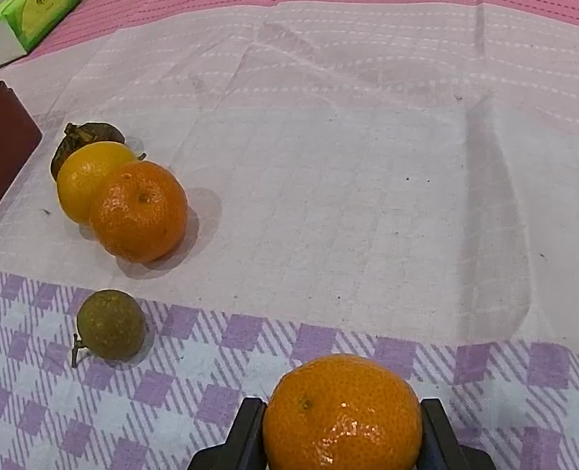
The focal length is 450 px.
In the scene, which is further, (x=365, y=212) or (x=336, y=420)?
(x=365, y=212)

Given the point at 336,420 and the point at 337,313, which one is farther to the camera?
the point at 337,313

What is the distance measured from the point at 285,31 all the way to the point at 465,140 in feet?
0.49

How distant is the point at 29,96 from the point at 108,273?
25.2 centimetres

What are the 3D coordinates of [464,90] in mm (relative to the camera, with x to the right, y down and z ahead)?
(81, -72, 196)

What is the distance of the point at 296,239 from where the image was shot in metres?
0.16

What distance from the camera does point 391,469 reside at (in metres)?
0.09

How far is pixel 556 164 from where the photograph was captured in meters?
0.16

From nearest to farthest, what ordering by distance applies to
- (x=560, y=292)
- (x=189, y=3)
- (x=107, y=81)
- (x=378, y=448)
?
(x=378, y=448) < (x=560, y=292) < (x=107, y=81) < (x=189, y=3)

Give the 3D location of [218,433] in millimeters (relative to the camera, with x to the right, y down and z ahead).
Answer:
(-23, 60, 126)

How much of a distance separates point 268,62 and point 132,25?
0.19m

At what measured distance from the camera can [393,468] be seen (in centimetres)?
8.7

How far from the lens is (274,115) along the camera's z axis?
8.35 inches

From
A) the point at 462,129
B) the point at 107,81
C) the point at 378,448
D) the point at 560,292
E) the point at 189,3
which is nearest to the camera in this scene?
the point at 378,448

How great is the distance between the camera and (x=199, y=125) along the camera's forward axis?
22.2cm

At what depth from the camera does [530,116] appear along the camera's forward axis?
0.18 m

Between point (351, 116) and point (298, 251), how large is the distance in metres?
0.08

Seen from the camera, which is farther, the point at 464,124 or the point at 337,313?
the point at 464,124

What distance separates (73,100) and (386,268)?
10.16 inches

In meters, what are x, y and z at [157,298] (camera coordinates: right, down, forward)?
(-0.050, 0.023, 0.162)

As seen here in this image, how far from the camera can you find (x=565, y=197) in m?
0.15

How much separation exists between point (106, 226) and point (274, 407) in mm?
96

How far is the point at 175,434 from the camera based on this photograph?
0.422 feet
